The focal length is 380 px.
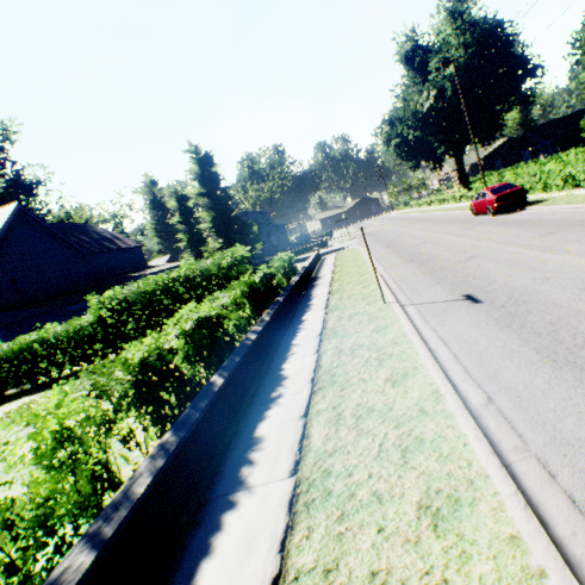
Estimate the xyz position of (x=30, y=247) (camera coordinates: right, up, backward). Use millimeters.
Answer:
(-19463, 3477, -29960)

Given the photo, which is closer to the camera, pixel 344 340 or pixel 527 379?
pixel 527 379

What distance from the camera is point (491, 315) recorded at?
7.25 m

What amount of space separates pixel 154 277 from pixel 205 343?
1053 cm

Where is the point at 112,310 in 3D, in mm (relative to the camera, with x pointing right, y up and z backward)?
(-7406, -699, -16507)

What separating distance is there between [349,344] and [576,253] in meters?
6.40

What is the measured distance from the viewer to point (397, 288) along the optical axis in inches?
479

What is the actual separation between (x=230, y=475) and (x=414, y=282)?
8988mm

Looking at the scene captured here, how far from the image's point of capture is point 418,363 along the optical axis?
609cm

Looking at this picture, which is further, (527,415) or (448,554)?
(527,415)

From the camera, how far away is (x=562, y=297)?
6.83 m

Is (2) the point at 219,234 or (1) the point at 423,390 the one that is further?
(2) the point at 219,234

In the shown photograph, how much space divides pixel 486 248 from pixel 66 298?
2755cm

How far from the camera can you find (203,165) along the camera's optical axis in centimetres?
4352

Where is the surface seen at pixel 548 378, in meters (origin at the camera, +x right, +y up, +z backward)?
(3.25, -1.08, -4.64)

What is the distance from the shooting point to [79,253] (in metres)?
34.8

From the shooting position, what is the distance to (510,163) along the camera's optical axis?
209ft

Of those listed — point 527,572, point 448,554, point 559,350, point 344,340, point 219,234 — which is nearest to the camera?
point 527,572

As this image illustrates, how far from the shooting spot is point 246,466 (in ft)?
16.6

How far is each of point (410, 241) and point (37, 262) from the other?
27.4 m

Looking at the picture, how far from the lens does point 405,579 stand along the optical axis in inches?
110

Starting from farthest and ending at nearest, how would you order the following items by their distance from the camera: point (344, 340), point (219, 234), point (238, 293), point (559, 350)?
point (219, 234)
point (238, 293)
point (344, 340)
point (559, 350)

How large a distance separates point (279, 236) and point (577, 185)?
166 feet
